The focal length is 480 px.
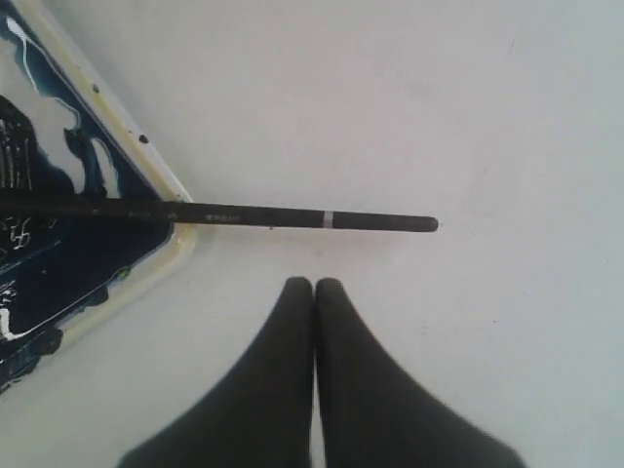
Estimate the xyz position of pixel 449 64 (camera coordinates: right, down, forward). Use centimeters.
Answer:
(8.3, -8.7, 28.7)

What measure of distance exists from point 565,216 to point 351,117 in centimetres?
14.4

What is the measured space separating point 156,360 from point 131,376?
0.019m

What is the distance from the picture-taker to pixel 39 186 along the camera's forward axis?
0.286m

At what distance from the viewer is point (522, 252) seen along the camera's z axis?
297mm

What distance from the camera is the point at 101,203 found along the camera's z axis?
278 millimetres

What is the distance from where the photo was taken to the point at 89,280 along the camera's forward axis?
0.289 meters

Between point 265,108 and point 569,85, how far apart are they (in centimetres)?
18.2

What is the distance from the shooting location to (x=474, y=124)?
0.952 feet

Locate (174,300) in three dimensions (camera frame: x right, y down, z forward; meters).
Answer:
(-0.084, 0.054, 0.295)

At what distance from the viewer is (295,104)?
288 millimetres

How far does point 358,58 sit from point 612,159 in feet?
0.543

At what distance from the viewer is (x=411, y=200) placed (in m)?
0.294

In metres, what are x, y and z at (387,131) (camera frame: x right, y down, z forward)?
(0.046, -0.049, 0.290)

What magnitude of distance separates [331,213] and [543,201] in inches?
5.41

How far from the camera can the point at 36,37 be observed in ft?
0.914

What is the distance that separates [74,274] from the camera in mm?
288

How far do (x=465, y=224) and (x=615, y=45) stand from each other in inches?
5.40
